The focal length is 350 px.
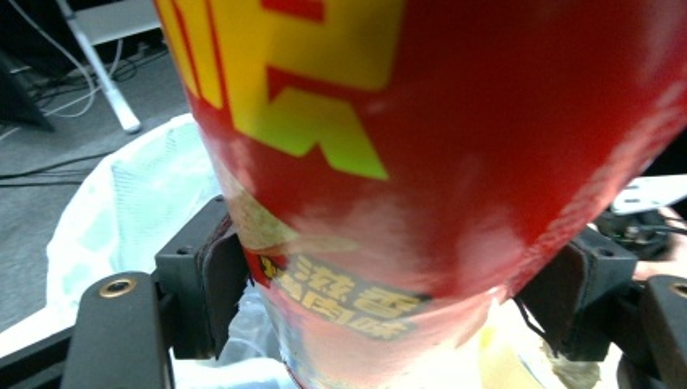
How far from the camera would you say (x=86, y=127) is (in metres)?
1.60

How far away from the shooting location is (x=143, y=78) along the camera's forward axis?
1.86m

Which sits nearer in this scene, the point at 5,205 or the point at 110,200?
the point at 110,200

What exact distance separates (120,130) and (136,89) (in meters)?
0.32

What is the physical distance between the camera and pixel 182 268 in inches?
2.64

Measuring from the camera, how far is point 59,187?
136.7 centimetres

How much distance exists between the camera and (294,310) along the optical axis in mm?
71

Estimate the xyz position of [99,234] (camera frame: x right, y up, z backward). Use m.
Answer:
(-0.160, -0.026, -0.229)

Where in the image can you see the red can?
[405,146]

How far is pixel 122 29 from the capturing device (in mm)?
1598

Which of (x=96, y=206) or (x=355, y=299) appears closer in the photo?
(x=355, y=299)

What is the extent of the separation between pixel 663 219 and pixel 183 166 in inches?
19.11

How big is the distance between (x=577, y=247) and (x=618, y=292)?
0.45 inches

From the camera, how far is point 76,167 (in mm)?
1442

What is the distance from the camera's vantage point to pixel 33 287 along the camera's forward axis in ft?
3.59

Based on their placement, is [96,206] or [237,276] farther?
[96,206]

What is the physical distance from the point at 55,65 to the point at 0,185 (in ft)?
2.23

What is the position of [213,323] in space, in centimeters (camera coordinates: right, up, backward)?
(-2.7, -2.6, -7.2)
